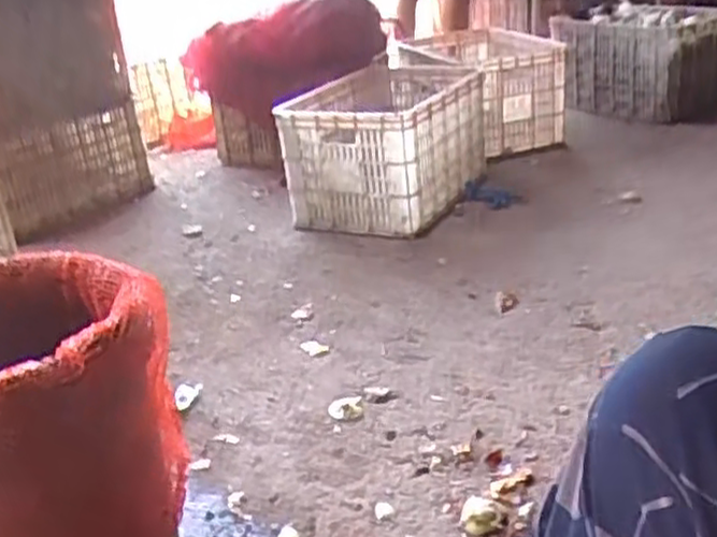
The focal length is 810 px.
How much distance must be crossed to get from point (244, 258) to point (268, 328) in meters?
0.305

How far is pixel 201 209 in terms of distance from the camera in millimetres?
1974

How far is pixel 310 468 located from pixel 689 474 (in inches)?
29.31

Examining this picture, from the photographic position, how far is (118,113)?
1995 mm

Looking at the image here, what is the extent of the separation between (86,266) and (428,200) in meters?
1.020

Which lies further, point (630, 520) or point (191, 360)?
point (191, 360)

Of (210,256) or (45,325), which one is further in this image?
(210,256)

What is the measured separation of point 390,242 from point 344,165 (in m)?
0.189

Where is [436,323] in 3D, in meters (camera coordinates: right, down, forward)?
(0.135, 0.095, 1.392)

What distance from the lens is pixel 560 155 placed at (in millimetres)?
2169

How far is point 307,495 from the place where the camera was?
1036mm

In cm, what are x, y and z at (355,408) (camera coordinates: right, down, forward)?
(-0.4, 20.4, 118.4)

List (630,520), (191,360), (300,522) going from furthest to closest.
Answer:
(191,360), (300,522), (630,520)

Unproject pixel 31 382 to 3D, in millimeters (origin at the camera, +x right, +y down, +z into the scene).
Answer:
(-258, 91, 654)

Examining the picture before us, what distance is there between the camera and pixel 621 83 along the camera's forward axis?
2762 mm

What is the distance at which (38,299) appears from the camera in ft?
2.832

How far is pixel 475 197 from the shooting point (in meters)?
1.933

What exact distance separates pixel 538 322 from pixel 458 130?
0.624 m

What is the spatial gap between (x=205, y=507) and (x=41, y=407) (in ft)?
1.372

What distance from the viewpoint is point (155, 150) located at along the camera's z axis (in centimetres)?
235.1

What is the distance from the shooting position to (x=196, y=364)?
1.325 metres

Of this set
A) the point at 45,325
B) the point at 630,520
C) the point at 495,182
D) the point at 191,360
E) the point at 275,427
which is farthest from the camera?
the point at 495,182

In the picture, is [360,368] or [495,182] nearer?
[360,368]
